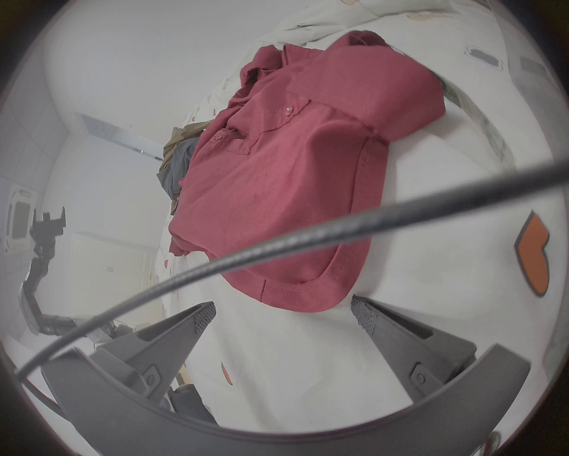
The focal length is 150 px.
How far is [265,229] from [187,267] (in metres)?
0.321

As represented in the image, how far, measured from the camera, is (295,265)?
0.073 meters

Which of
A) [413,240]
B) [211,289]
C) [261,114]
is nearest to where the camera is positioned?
[413,240]

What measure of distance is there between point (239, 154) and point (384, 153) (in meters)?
0.204

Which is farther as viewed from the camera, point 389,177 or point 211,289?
point 211,289

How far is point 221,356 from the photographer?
0.148 meters

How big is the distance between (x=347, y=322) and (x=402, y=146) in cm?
11.1

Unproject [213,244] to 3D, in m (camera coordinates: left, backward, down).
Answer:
(0.047, -0.096, 0.011)

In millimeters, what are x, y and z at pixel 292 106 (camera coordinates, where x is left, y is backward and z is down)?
(-9, -133, -125)

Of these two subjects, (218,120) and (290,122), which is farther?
(218,120)

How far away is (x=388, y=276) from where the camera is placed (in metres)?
0.068

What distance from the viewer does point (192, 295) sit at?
0.249 meters

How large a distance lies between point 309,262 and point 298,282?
0.023 metres

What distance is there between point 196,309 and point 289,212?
0.077m

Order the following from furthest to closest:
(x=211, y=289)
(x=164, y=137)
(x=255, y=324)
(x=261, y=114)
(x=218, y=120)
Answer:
(x=164, y=137)
(x=218, y=120)
(x=211, y=289)
(x=261, y=114)
(x=255, y=324)

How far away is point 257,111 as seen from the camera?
166 mm

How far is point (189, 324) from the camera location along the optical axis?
2.50 inches

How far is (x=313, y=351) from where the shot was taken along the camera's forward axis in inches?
3.23

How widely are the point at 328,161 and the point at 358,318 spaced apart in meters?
0.081

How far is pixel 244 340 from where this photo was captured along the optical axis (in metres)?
0.127

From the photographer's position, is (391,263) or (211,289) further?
(211,289)

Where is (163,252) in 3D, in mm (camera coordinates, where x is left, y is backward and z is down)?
(690, -733, 136)

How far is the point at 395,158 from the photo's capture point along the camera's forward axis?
77 mm
